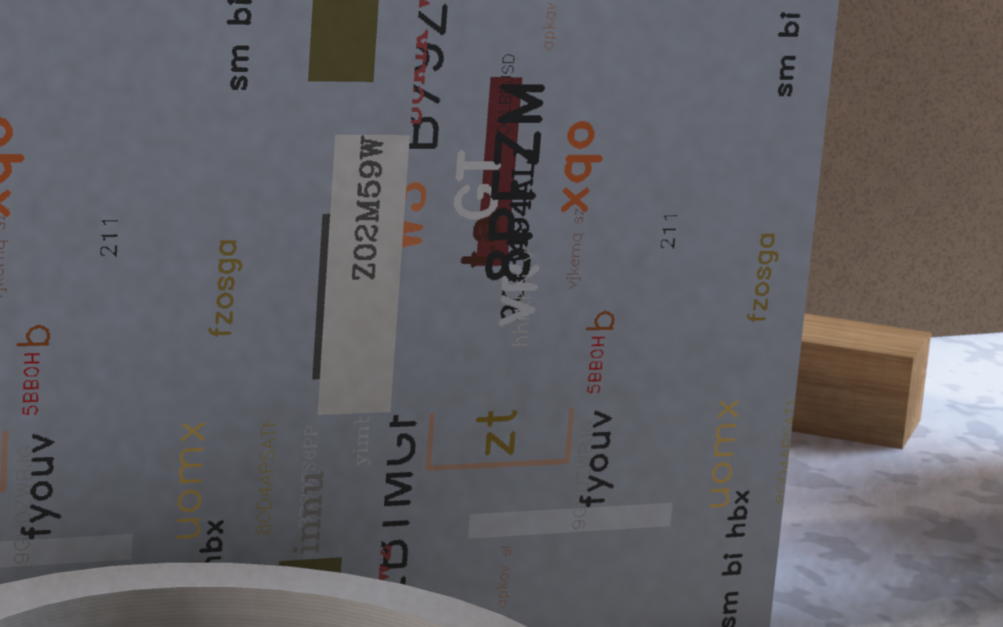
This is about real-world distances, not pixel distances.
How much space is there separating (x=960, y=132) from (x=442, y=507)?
261 mm

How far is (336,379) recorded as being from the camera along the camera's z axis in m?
0.371

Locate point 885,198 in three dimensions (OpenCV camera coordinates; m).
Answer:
(0.091, -0.027, 0.598)

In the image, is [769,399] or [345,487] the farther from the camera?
[769,399]

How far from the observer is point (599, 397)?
0.388 metres

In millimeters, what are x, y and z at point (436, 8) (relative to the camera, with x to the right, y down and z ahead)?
(-9, -43, 362)

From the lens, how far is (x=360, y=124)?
14.25 inches

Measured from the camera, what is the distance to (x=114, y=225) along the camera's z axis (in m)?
0.352

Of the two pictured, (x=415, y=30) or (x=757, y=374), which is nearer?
(x=415, y=30)

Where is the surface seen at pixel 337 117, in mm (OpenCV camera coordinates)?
(-23, -28, 360)

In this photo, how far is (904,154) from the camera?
0.598 m

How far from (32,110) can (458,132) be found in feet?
0.205

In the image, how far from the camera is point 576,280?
0.382 metres

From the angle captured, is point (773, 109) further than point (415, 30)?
Yes

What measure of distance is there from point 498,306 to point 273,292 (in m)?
0.035

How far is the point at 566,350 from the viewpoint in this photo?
1.260 ft

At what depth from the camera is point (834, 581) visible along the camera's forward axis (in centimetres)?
43.9

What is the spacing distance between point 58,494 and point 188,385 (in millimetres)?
24

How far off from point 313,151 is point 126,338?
37 millimetres

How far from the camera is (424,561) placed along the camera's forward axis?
38.4cm

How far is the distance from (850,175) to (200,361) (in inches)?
10.40
